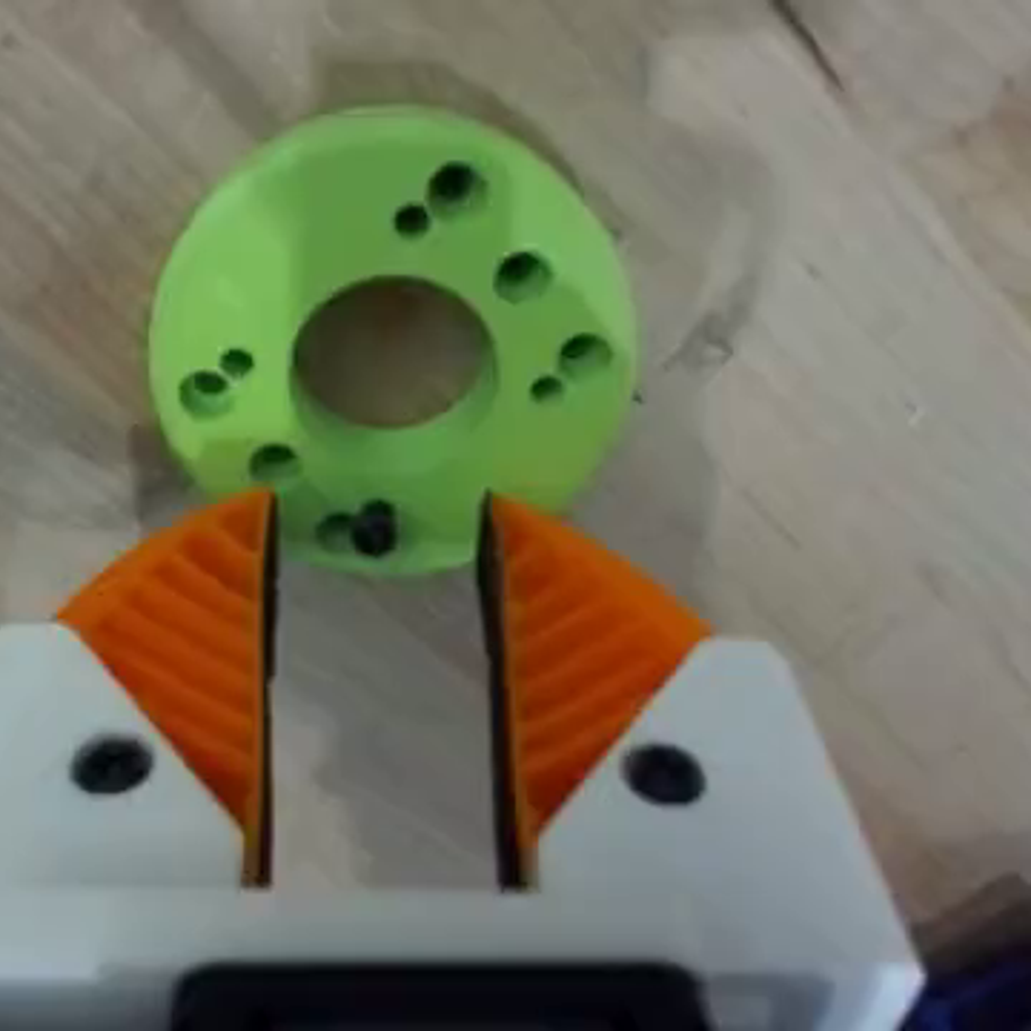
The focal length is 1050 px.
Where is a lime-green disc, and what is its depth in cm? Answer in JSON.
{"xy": [390, 190], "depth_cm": 17.3}
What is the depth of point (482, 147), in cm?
17.1
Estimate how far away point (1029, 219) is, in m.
0.196
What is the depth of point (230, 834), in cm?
11.0
